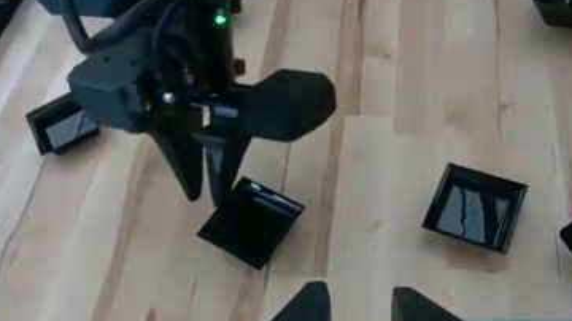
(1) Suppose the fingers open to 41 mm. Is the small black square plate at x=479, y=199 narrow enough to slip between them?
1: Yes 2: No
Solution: 2
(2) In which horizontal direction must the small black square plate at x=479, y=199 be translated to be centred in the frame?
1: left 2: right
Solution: 1
